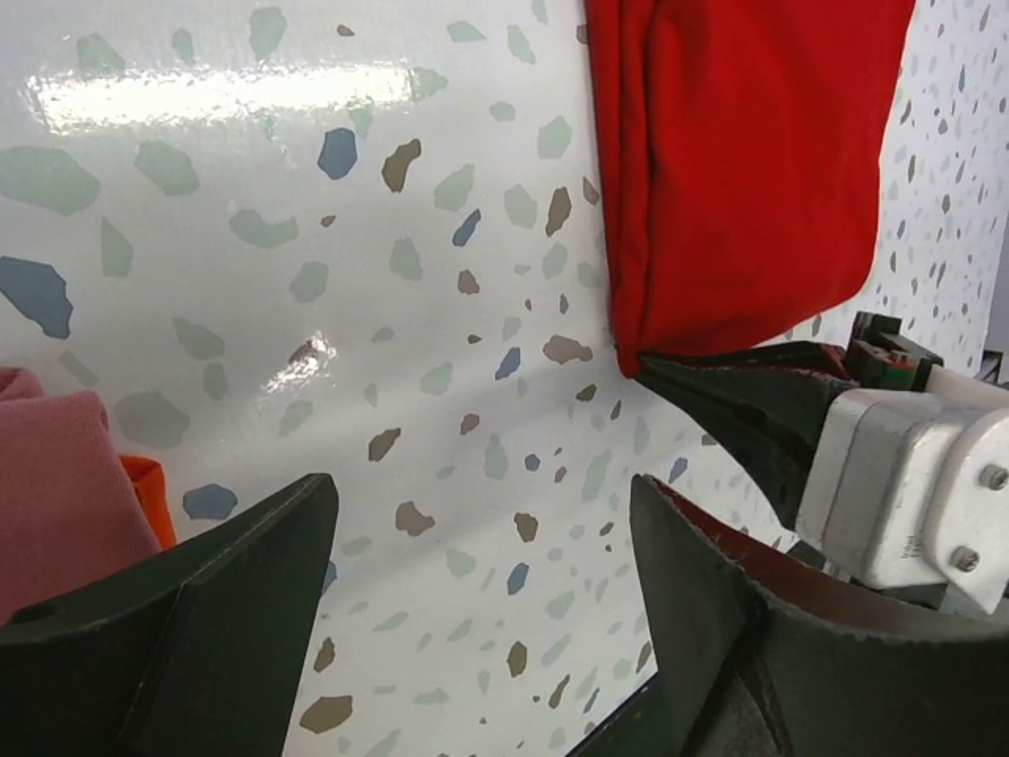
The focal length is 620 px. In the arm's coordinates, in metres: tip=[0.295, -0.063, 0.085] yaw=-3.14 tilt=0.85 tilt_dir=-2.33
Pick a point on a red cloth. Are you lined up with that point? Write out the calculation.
Red cloth: pixel (744, 109)
Where the gripper would land if lowered straight down: (343, 405)
Error right in the image ≈ 0.196 m
Error up in the image ≈ 0.112 m
Image right, in the arm's axes = (cos(yaw), sin(yaw)) = (cos(-3.14), sin(-3.14)) = (-1.000, -0.002)
Image up, in the arm's axes = (-sin(yaw), cos(yaw)) = (0.002, -1.000)
Move = error right × image right + error up × image up = 0.196 × (-1.000, -0.002) + 0.112 × (0.002, -1.000) = (-0.196, -0.112) m
Goal = tip + move = (0.295, -0.063) + (-0.196, -0.112) = (0.099, -0.175) m
Distance to move = √((-0.196)² + (-0.112)²) = 0.226 m
Lined up (within 0.02 m)? 0.226 ≥ 0.02, so no
